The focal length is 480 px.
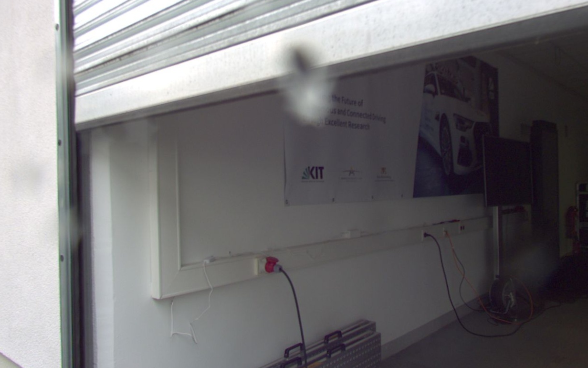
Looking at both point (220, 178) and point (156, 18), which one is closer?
point (156, 18)

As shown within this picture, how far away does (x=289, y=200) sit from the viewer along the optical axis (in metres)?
2.99

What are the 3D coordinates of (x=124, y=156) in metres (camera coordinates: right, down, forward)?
(-0.75, -0.12, 2.06)

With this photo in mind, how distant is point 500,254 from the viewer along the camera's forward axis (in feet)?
17.4

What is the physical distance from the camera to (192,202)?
2.37m

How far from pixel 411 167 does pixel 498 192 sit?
2251 millimetres

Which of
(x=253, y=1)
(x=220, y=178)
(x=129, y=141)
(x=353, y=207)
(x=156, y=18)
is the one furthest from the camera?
(x=353, y=207)

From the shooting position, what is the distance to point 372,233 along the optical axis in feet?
12.1

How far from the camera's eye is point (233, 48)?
1.48 m

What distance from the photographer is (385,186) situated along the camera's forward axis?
151 inches

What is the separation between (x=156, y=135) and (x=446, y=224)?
10.6 feet

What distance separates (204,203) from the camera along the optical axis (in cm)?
243

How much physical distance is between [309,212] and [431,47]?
1879 mm

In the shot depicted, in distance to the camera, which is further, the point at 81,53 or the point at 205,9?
the point at 81,53

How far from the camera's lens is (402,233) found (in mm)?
3929

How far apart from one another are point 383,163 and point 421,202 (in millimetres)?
777

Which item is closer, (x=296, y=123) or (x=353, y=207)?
(x=296, y=123)

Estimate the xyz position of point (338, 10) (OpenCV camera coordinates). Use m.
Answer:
(0.11, -0.41, 1.16)

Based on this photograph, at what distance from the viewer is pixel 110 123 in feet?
6.31

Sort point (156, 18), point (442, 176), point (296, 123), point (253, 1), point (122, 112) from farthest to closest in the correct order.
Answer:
point (442, 176)
point (122, 112)
point (156, 18)
point (253, 1)
point (296, 123)

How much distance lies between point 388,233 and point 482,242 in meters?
2.14

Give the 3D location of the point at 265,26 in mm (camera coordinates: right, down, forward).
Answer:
(-84, -441, 1369)

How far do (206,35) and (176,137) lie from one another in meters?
0.90
